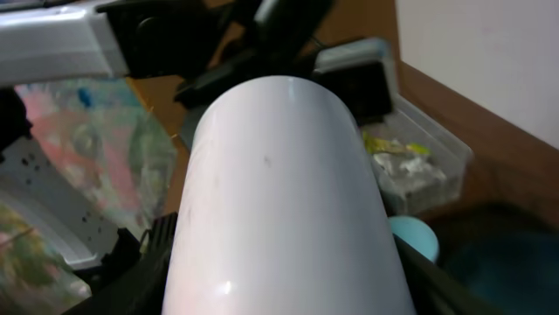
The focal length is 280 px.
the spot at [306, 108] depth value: 0.091 metres.
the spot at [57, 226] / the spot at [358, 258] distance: 0.408 metres.
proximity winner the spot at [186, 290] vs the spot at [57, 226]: The spot at [186, 290].
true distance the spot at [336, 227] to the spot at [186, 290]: 0.037 metres.
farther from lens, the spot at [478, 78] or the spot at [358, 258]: The spot at [478, 78].
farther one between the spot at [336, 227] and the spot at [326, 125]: The spot at [326, 125].
